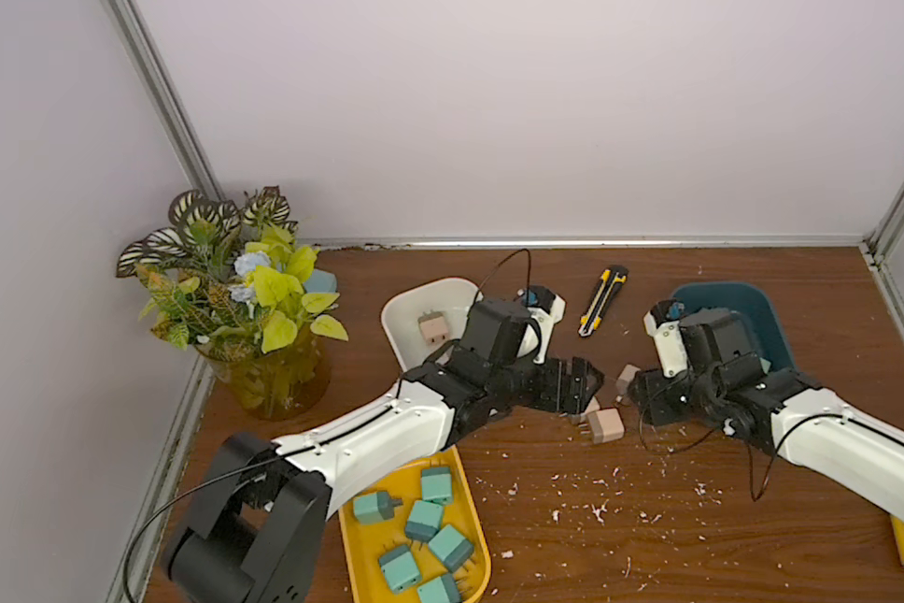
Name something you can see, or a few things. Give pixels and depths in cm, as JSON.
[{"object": "teal plug", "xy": [451, 548], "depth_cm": 85.3}, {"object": "teal plug", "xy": [424, 519], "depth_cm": 88.7}, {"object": "yellow black utility knife", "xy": [611, 279], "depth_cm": 116.1}, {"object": "potted green plant", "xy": [236, 283], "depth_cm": 84.8}]
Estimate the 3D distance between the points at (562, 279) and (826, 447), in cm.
63.6
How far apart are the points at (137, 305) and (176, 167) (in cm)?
34.7
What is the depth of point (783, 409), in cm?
61.9
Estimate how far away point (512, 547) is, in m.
0.883
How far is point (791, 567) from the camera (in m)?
0.867
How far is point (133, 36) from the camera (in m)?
0.924
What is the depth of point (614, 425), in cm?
96.9
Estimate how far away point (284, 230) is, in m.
0.987
